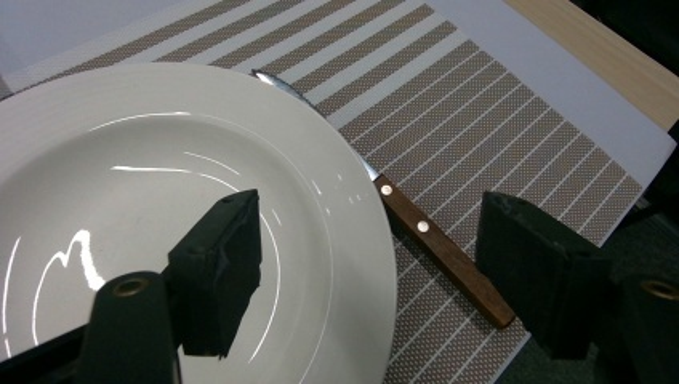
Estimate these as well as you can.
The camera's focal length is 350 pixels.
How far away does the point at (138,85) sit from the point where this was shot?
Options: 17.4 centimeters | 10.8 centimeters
17.4 centimeters
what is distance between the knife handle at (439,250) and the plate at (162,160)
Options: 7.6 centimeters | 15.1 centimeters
15.1 centimeters
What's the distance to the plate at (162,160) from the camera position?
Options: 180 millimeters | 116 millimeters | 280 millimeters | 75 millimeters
180 millimeters
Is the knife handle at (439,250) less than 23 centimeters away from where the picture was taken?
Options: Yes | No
Yes
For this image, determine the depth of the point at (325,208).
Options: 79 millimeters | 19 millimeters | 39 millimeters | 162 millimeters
162 millimeters
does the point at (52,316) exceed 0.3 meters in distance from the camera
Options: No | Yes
No
